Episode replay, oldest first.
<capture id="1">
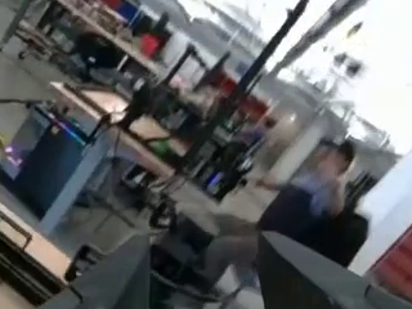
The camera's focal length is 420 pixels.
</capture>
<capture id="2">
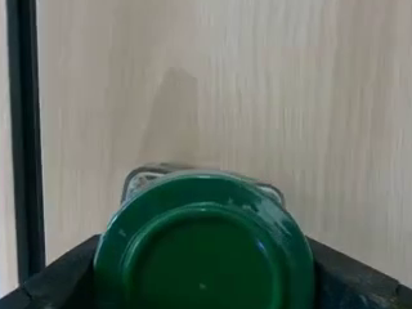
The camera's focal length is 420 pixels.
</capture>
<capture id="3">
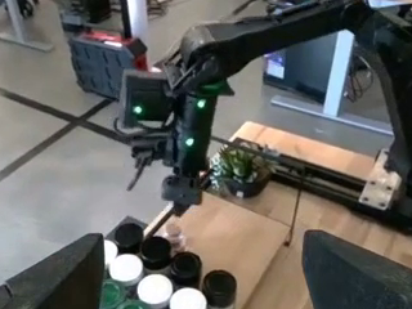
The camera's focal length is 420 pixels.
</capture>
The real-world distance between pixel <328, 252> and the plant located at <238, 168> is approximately 0.73 m.
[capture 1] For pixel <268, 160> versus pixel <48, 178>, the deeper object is pixel <268, 160>.
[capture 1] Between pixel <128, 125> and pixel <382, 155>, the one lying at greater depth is pixel <382, 155>.
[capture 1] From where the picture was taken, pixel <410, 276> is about 3.50 m away.
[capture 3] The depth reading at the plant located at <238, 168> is 0.82 m.
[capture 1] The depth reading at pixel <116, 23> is 4.55 m.
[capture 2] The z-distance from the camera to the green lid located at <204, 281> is 0.08 m.
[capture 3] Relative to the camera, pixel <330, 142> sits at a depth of 2.38 m.
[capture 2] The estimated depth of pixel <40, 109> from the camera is 0.18 m.
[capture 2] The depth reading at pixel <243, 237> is 0.08 m.
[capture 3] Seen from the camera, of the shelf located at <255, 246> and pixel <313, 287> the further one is the shelf located at <255, 246>.
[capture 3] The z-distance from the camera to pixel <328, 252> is 0.09 m.
